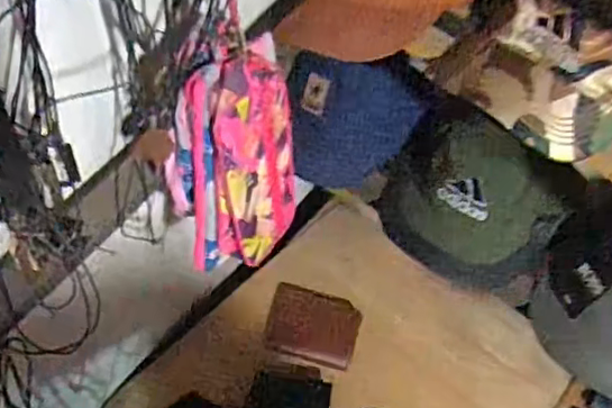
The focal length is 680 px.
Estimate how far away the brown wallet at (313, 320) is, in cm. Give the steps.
Endpoints: (268, 313), (356, 338)
Actual span ≈ 12.7 cm
Span in the image = √((356 - 268)² + (338 - 313)²) = 91 px
Depth = focal length · actual span / span in the image = 680 · 12.7 / 91 = 94.9 cm
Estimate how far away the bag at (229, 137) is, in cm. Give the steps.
Endpoints: (236, 51), (251, 266)
Actual span ≈ 18.0 cm
Span in the image = √((251 - 236)² + (266 - 51)²) = 216 px
Depth = focal length · actual span / span in the image = 680 · 18.0 / 216 = 56.7 cm
